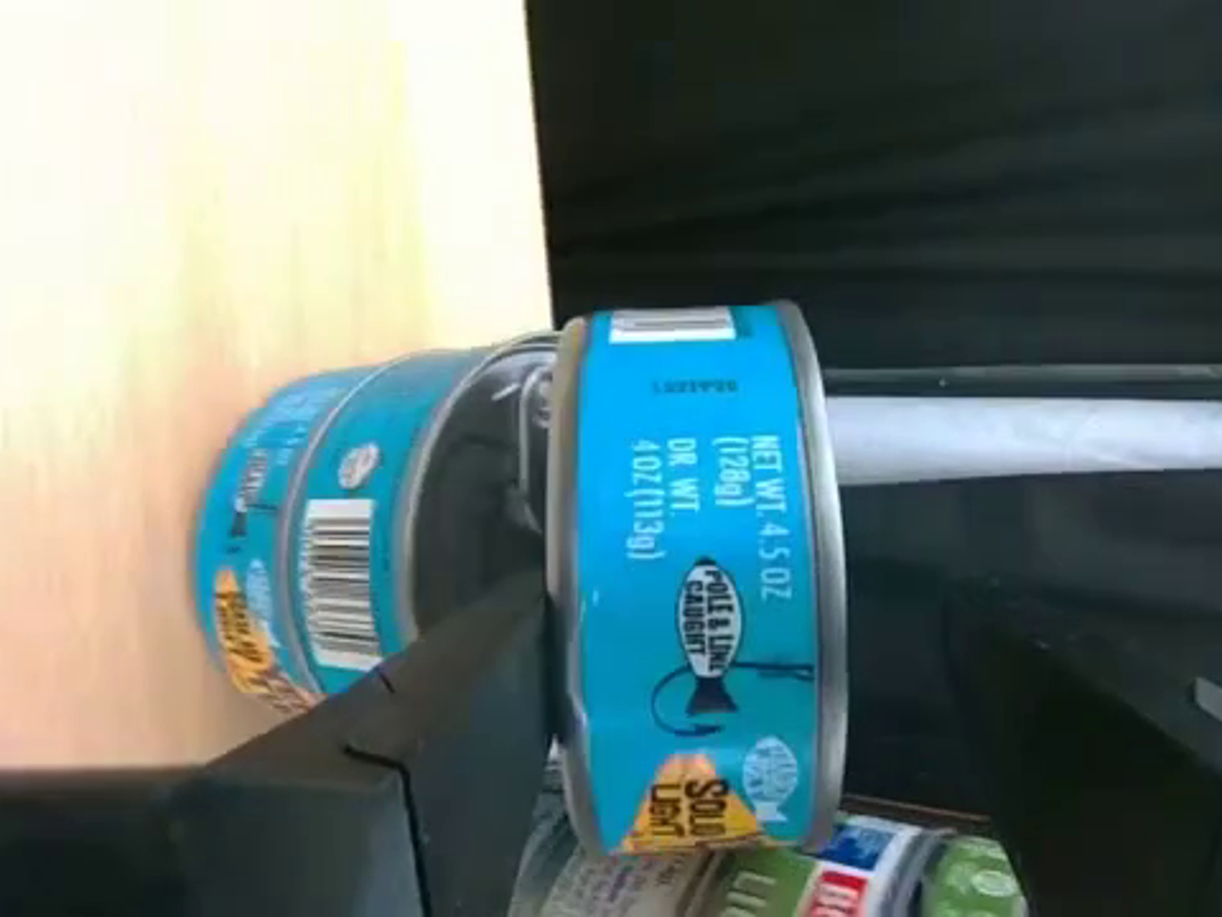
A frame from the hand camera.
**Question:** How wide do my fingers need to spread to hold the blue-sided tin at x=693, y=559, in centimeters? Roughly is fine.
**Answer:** Approx. 3cm.

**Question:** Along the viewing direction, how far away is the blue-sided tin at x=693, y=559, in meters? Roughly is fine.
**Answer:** Approx. 0.09m.

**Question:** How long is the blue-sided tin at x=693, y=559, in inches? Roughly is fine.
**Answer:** Approx. 3in.

